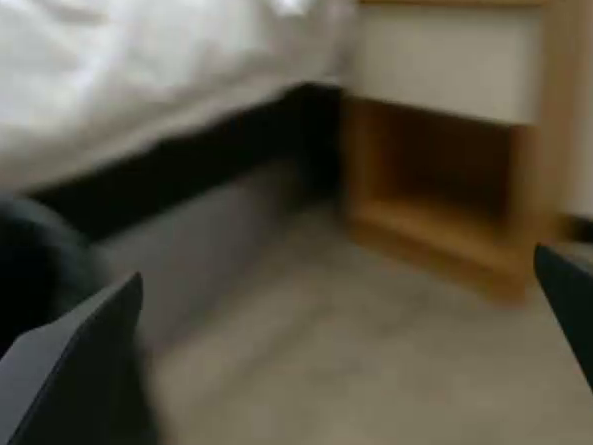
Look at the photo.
### Checking: how far is the surface at [275, 259] from my camera right now (cm)?
114.1 cm

### Which object has the greater depth, the surface at [538, 169] or the surface at [1, 111]?
The surface at [538, 169]

### Need depth of the surface at [263, 184] from the camera. Report lengths in cm.
112.7 cm

### What distance is the surface at [130, 235] from the camera at (cm)?
82.7 cm

### Is the surface at [54, 135] nearer to the camera than the surface at [178, 171], or the other way round?
The surface at [54, 135]

### In the actual world, the surface at [538, 169] is how far from the surface at [178, 171] (cm)?
65.4 cm

